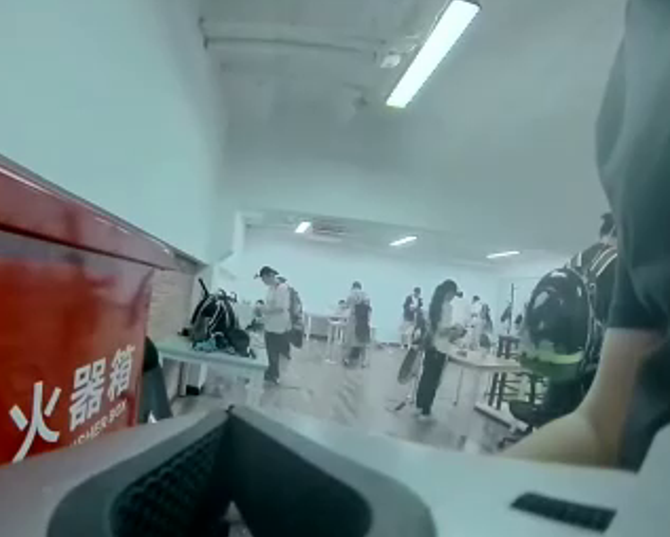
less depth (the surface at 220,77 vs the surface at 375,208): the surface at 220,77
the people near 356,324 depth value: 402 centimetres
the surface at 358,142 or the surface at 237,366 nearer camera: the surface at 237,366
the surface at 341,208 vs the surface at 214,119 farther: the surface at 341,208
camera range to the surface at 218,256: 326 centimetres
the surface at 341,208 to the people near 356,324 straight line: 145 centimetres
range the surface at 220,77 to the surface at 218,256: 182 centimetres
